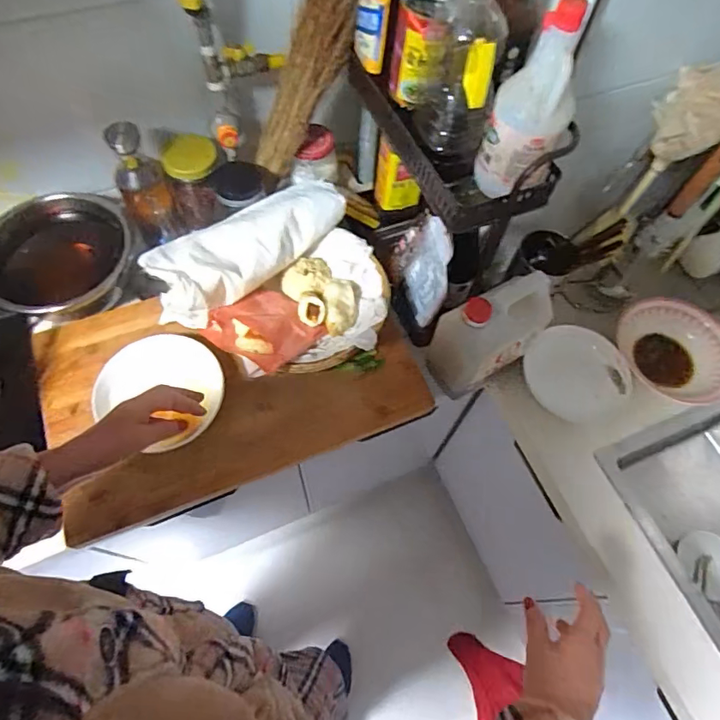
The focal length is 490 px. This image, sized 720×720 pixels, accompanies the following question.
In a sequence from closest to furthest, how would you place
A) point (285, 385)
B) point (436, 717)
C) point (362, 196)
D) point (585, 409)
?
point (285, 385) < point (585, 409) < point (362, 196) < point (436, 717)

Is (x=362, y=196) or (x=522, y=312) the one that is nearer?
(x=522, y=312)

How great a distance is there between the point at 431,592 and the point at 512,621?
22.2 centimetres

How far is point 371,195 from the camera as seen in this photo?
995 mm

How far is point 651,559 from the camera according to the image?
76.5cm

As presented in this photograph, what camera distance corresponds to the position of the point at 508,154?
588 mm

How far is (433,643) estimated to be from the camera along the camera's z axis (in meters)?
1.359

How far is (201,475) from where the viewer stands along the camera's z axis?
28.69 inches

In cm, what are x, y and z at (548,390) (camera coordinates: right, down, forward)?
(33.6, 5.4, 88.4)

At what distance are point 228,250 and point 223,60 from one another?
11.32 inches

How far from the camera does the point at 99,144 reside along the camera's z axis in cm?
85.8

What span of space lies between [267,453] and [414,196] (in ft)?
1.825

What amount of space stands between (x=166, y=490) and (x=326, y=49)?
0.669 m

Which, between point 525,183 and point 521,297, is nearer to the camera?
point 525,183

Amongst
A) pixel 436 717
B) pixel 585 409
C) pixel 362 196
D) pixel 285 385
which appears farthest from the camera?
pixel 436 717

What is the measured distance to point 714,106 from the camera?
641mm

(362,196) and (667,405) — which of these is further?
(362,196)

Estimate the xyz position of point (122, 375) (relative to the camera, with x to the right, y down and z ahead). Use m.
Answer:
(-0.373, 0.024, 0.776)

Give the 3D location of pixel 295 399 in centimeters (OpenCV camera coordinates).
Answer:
(-10.2, 6.3, 77.9)

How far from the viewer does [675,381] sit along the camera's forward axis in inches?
35.88

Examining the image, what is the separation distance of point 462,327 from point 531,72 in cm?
31.1

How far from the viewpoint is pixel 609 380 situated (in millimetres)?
867

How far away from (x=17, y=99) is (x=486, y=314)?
839 millimetres
